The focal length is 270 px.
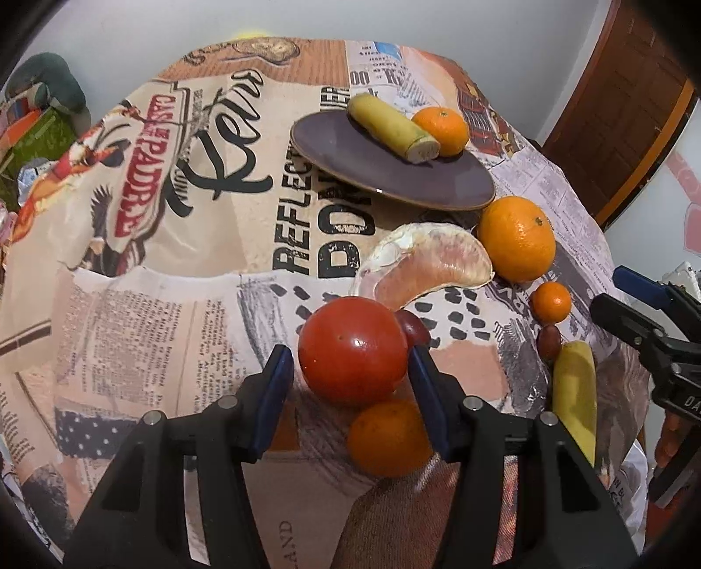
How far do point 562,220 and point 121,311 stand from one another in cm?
42.2

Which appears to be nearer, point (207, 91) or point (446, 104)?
point (207, 91)

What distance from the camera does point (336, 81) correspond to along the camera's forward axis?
33.5 cm

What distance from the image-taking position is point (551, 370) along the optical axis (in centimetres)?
14.7

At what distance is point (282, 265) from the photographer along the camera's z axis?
0.16 metres

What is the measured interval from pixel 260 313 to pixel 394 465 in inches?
3.97

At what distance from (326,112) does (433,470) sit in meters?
0.31

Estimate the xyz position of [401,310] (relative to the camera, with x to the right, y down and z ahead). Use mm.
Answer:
(27, 15, 143)

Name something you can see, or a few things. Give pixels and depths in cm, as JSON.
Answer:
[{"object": "tabletop", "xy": [183, 280], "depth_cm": 14.5}, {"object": "tomato", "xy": [352, 350], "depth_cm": 9.9}]

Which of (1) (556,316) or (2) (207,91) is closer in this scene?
(1) (556,316)

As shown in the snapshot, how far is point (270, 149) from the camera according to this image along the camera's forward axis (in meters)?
0.22

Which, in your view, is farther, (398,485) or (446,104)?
(446,104)

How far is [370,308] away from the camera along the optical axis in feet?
0.37

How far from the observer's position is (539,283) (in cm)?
19.0

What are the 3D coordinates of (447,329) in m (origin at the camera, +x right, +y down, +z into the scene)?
(0.057, 0.028, 0.151)

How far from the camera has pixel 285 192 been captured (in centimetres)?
18.7

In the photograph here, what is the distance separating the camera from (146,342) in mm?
113

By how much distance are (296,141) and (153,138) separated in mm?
169
